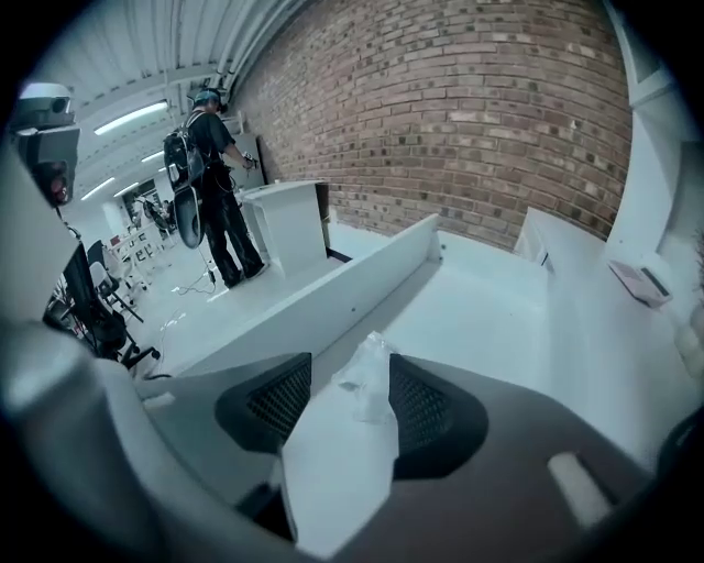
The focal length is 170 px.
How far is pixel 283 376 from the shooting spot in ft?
0.22

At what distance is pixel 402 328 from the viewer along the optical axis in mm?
256

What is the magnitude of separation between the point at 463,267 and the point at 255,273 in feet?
5.64

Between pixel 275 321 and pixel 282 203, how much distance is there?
1.23 m

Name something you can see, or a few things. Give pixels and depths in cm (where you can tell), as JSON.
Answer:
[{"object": "white stand", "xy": [287, 220], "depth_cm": 121.7}, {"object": "person", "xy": [209, 144]}]

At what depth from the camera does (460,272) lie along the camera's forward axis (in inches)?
13.89

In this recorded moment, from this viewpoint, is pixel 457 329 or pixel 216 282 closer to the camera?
pixel 457 329

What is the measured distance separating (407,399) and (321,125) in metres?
1.59

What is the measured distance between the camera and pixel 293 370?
0.07m

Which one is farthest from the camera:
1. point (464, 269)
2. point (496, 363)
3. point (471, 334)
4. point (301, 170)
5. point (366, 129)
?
point (301, 170)

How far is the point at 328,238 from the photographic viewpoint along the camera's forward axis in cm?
162.6

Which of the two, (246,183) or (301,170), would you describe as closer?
(301,170)

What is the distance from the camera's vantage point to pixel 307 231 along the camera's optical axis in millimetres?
1387

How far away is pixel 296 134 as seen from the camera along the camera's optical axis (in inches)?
49.19

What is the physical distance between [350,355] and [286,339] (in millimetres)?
100

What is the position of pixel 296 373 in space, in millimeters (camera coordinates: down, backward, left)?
(51, -78, 29)

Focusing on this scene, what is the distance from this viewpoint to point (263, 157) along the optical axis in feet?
6.14

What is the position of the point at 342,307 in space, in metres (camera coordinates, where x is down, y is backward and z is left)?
(0.041, -0.223, 0.013)
